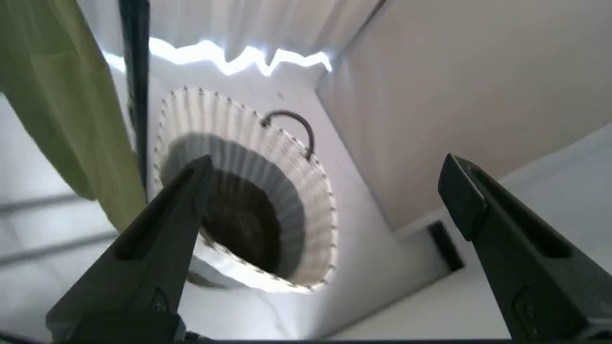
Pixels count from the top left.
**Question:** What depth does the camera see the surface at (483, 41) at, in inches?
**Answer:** 40

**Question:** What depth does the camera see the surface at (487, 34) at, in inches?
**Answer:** 40

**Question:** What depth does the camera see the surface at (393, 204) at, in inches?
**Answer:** 52

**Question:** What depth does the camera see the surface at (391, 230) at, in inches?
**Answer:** 53

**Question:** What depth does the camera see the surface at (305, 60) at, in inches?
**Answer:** 59

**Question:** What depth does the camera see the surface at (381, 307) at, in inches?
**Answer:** 45

